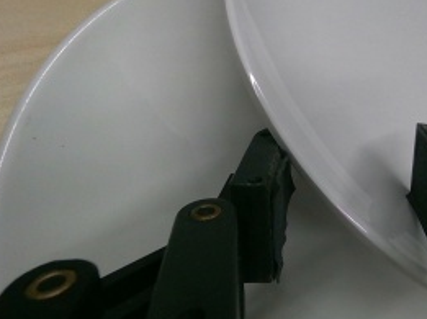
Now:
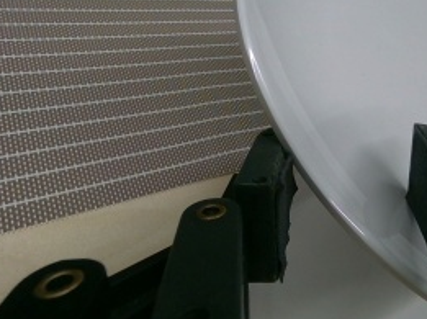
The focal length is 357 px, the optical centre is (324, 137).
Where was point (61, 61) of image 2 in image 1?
out of view
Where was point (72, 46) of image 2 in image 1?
out of view
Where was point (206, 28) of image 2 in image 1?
out of view
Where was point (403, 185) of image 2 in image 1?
moved
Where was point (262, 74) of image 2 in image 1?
moved
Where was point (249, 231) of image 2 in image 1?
on the gripper
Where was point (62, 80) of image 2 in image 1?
out of view
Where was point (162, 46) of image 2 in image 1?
out of view
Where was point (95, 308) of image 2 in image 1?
on the gripper
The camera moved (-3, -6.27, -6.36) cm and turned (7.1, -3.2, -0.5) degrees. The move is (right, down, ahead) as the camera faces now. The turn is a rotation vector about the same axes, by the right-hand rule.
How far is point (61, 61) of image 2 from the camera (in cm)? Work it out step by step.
In image 1: out of view, so can't triangulate
Depth ≈ 20.5 cm
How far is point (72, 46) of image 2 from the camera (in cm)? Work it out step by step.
In image 1: out of view, so can't triangulate
Depth ≈ 21.3 cm
